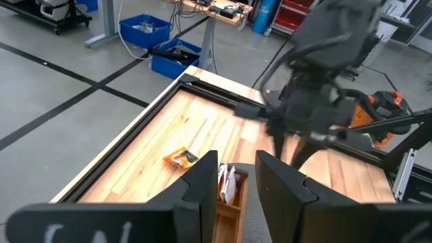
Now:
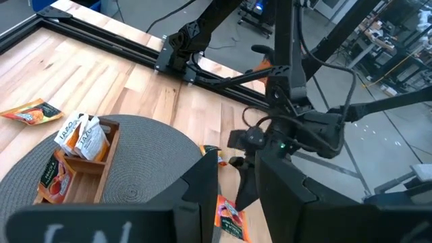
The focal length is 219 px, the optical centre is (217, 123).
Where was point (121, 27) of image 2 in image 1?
[233, 85]
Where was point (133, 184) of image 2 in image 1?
[258, 231]
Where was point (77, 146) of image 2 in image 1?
[223, 191]
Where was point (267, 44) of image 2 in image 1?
[355, 87]
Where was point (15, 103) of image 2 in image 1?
[169, 150]
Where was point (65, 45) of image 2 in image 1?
[195, 102]
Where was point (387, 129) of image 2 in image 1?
out of view
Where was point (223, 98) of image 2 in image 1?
[328, 149]
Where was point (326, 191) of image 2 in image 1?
on the gripper
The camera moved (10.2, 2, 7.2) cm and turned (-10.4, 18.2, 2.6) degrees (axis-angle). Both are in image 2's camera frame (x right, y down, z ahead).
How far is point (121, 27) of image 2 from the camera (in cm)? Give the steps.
In image 1: (233, 85)
Lens distortion: small
Corrected for the turn = (233, 85) rotated by (10.4, -18.2, -2.6) degrees = (158, 41)
Shift in x = 158 - 121 = 37 px
Pixels from centre = 158 - 217 = -59 px
Depth = (focal length × move right - pixels from centre × move ahead) / shift = (219 × 10.2 - (-59) × 7.2) / 37 = (2233.8 - (-424.8)) / 37 = 2658.6 / 37 = 71.9 cm
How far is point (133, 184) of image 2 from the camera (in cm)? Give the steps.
In image 1: (258, 231)
Lens distortion: small
Corrected for the turn = (258, 231) rotated by (10.4, -18.2, -2.6) degrees = (191, 184)
Shift in x = 191 - 133 = 58 px
Pixels from centre = 191 - 217 = -26 px
Depth = (focal length × move right - pixels from centre × move ahead) / shift = (219 × 10.2 - (-26) × 7.2) / 58 = (2233.8 - (-187.2)) / 58 = 2421 / 58 = 41.7 cm
